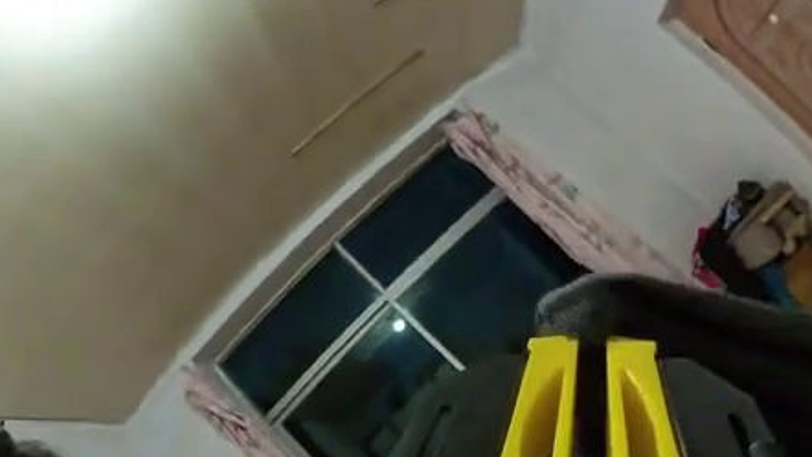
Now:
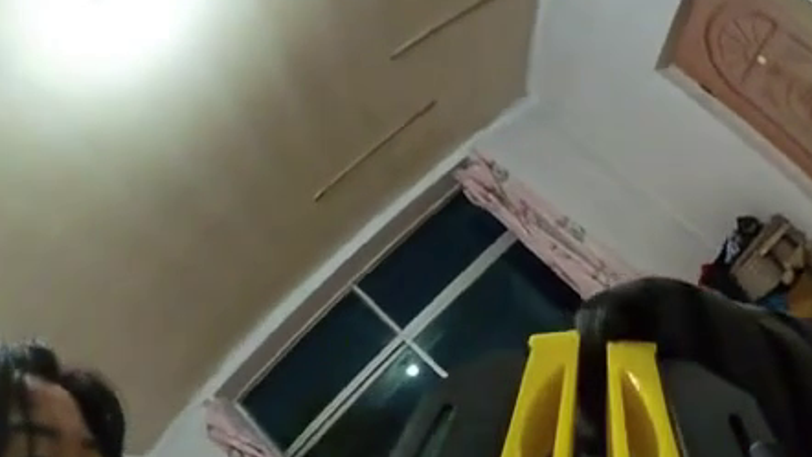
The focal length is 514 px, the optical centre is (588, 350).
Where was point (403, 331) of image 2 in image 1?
[387, 290]
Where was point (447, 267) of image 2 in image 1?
[433, 222]
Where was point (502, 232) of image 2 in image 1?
[491, 188]
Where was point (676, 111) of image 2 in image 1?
[680, 66]
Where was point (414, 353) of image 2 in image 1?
[398, 312]
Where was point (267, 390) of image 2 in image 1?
[246, 352]
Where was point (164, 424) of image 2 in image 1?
[141, 394]
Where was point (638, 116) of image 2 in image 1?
[638, 70]
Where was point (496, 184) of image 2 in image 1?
[486, 138]
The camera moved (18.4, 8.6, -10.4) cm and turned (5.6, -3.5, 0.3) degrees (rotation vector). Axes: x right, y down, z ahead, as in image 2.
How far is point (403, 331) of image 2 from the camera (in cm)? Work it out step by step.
Match in image 1: (387, 290)
Lens distortion: too large to triangulate
Estimated depth: about 412.6 cm
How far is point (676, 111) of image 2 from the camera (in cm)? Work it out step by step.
Match in image 1: (680, 66)
Lens distortion: too large to triangulate
Estimated depth: about 338.9 cm
